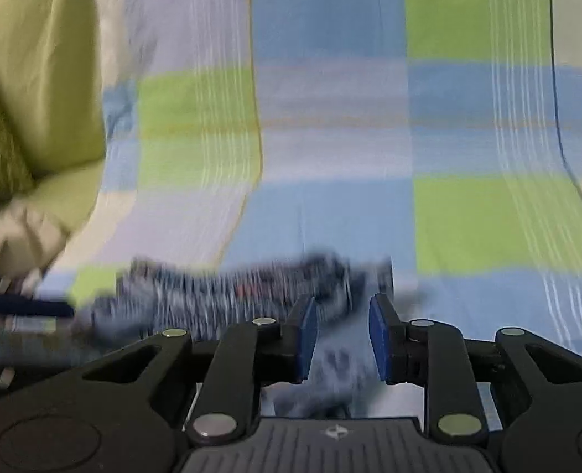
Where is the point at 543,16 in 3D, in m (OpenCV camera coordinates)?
(0.269, -0.237, 0.334)

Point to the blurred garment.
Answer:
(230, 295)

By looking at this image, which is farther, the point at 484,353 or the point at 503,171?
the point at 503,171

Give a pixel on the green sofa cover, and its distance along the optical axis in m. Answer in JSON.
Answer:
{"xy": [37, 29], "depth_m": 0.486}

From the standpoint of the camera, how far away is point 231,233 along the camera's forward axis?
0.357 metres

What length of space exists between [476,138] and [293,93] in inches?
8.10

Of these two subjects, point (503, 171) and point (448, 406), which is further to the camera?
point (503, 171)

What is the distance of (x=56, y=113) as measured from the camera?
575 mm

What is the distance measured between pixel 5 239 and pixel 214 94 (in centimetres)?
30.6

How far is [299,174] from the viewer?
1.344ft

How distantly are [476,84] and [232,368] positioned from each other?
0.423 metres

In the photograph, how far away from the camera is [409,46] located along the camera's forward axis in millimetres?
388

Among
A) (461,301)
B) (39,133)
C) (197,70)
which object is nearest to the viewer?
(461,301)

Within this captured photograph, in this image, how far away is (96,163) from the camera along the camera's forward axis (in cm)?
65.0

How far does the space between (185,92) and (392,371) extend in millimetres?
451

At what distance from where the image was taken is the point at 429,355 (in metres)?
0.077

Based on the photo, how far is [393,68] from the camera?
402mm

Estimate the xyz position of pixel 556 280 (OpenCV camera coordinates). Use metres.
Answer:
(0.206, 0.038, 0.271)

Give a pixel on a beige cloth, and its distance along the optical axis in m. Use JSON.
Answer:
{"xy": [15, 234], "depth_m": 0.418}

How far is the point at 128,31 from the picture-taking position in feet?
1.428

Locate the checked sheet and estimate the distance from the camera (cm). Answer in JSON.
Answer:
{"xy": [452, 56], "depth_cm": 38.3}
